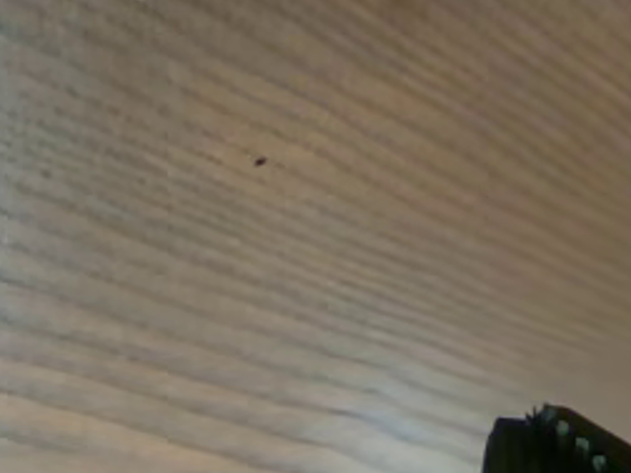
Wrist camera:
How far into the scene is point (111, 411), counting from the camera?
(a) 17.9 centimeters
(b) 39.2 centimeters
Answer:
a
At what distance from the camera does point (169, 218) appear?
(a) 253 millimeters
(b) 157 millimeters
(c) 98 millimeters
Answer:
b
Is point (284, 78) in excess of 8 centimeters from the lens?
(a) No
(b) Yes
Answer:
b
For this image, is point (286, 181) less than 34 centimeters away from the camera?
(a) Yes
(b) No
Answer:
a
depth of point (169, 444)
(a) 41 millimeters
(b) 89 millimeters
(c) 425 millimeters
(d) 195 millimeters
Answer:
d
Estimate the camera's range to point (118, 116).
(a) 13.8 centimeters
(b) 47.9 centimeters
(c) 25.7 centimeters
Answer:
a
